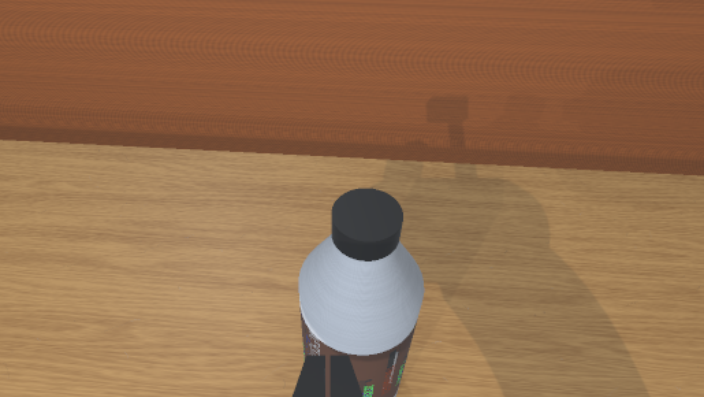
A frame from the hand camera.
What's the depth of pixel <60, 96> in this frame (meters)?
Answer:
0.779 m.
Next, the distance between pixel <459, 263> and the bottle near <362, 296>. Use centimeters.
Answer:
19.7 cm.
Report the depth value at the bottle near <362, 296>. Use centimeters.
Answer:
20.6 cm.
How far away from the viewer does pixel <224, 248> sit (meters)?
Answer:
0.386 m.
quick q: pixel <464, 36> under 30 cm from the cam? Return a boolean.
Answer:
False
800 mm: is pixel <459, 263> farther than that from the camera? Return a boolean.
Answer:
False
